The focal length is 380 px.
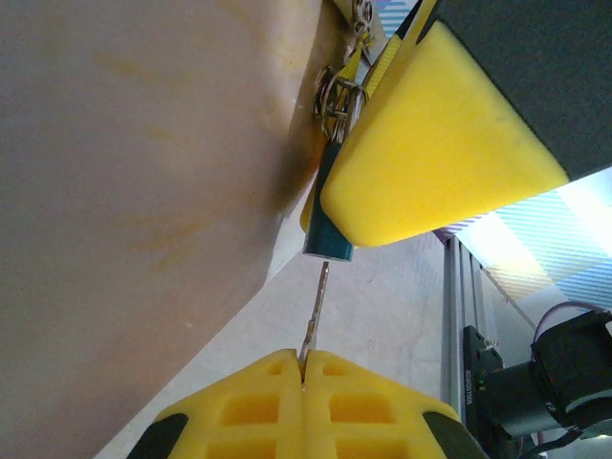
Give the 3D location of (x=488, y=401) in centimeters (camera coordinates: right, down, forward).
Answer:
(19.1, 17.4, 37.9)

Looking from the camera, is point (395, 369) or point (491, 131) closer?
point (491, 131)

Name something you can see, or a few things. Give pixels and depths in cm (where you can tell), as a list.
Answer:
- key [316,311]
- box [143,191]
- padlock [330,239]: 7.9 cm

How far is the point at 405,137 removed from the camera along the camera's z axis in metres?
0.066

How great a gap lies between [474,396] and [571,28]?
1.341ft

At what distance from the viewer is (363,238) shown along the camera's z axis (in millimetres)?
75

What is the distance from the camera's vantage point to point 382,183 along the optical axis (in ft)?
0.228

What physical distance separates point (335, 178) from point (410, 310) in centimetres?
37.0

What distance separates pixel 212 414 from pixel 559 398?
0.373m

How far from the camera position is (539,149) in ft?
0.203

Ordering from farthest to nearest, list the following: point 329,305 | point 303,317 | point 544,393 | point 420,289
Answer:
point 420,289 > point 544,393 > point 329,305 > point 303,317

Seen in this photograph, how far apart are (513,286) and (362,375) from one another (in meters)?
0.702

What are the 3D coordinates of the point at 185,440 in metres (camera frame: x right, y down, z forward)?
(-0.018, 0.032, 0.057)

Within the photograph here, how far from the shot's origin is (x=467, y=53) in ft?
0.203

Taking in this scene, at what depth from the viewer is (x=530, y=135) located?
0.062 meters

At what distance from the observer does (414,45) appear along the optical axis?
0.065 meters

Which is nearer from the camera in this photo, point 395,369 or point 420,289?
point 395,369

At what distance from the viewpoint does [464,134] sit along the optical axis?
2.49 inches
